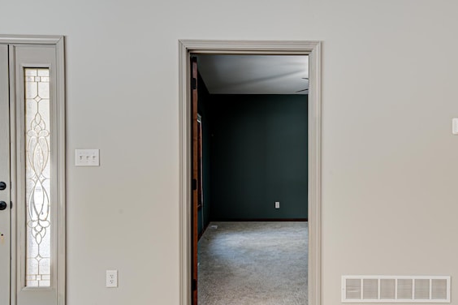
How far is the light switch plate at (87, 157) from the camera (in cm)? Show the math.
Endpoints: (74, 157), (99, 157)
Physical size ≈ 18.0 cm
Apparent size = 99 - 74 = 25 px
Focal length ≈ 320 px
Distance from the camera = focal length × physical size / apparent size = 320 × 18.0 / 25 = 230.4 cm
